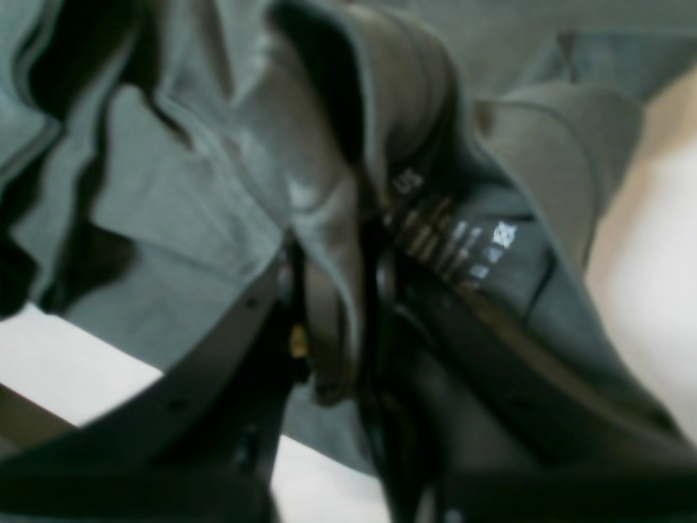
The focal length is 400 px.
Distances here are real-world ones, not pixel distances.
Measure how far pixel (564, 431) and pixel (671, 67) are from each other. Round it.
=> ~0.12m.
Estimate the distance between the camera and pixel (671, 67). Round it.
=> ~0.11m.
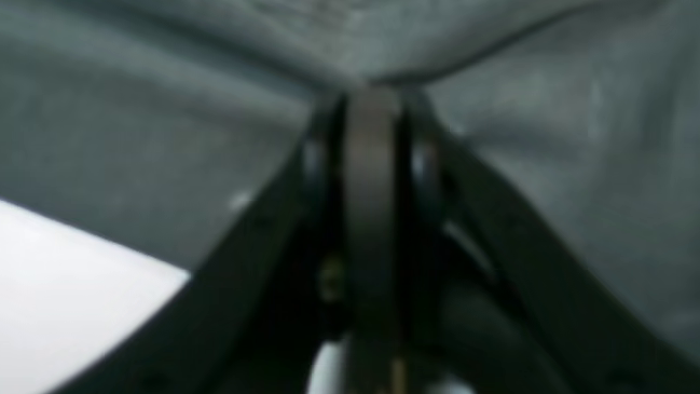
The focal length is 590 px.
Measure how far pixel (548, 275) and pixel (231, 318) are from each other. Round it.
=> ~0.04m.
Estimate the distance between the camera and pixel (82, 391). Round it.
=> ~0.06m.
